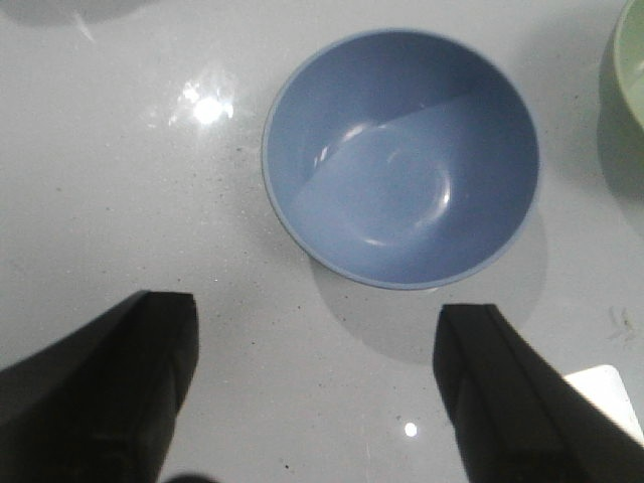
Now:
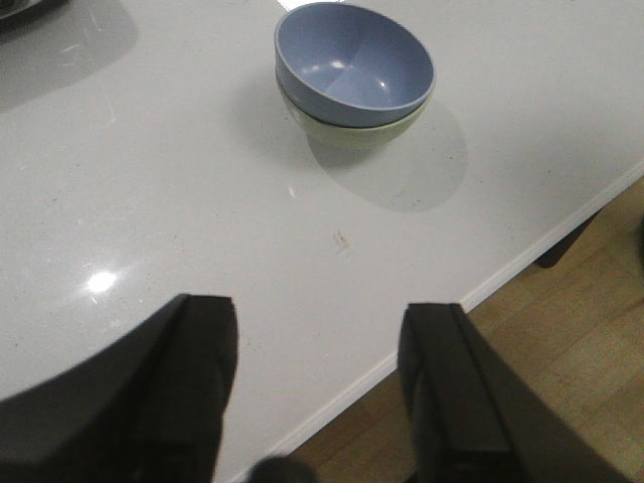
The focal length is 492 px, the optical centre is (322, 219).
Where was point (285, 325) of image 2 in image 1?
hidden
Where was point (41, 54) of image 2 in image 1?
out of view
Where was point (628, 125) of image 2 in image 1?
out of view
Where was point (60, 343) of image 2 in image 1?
[228, 362]
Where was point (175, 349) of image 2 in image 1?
on the gripper
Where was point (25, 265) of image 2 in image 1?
[196, 236]
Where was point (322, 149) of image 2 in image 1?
[622, 164]
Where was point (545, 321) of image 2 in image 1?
out of view
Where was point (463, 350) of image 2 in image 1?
on the gripper
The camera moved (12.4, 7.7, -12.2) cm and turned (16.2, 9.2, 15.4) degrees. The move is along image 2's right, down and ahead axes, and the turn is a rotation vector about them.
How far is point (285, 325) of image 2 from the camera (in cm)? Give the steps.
Same point in image 1: hidden, so can't triangulate
Depth: about 35.8 cm
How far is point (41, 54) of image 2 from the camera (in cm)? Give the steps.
Same point in image 1: out of view, so can't triangulate
Depth: about 49.3 cm
